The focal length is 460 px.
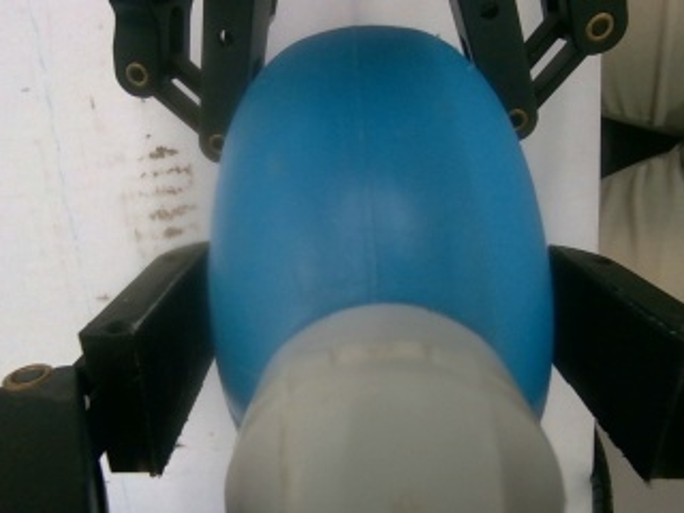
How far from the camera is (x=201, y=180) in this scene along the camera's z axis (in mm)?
259

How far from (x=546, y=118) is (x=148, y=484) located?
324mm

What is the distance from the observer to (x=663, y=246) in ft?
1.22

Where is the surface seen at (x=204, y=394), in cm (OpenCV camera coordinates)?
(-8.5, 8.5, 28.2)

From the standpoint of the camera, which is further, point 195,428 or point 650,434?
point 195,428

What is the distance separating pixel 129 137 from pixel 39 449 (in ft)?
0.78

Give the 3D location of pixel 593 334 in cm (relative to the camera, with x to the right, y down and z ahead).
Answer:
(4.6, 1.4, 8.5)

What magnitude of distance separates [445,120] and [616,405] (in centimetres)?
5.7

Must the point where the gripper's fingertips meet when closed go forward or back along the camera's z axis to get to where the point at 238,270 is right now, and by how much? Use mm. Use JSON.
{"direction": "back", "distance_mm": 31}

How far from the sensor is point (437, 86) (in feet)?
0.28

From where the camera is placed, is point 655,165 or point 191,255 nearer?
point 191,255

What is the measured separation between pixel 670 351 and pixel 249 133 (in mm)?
78

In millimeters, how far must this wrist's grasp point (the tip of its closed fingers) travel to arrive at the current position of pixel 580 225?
190

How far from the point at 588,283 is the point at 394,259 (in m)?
0.04

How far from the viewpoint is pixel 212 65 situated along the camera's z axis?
0.10 metres

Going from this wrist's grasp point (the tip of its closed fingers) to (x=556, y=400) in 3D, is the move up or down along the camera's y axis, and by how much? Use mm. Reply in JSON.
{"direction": "down", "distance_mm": 79}

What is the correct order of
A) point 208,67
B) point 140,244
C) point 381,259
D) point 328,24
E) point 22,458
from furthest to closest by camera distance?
point 140,244
point 328,24
point 208,67
point 381,259
point 22,458

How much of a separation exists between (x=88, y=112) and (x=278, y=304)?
0.24m

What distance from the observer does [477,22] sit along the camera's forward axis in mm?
94

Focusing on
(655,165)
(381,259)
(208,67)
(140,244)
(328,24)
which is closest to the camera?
(381,259)

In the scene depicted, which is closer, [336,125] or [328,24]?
[336,125]

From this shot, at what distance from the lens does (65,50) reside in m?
0.25

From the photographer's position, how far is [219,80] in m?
0.10

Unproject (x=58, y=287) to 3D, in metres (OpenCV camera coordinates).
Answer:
(-0.171, 0.019, 0.273)

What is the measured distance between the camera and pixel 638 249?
0.38 m

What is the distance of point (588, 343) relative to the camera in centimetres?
8.7

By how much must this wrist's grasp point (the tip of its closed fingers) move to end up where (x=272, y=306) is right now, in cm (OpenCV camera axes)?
(-2.0, 0.2, -3.6)
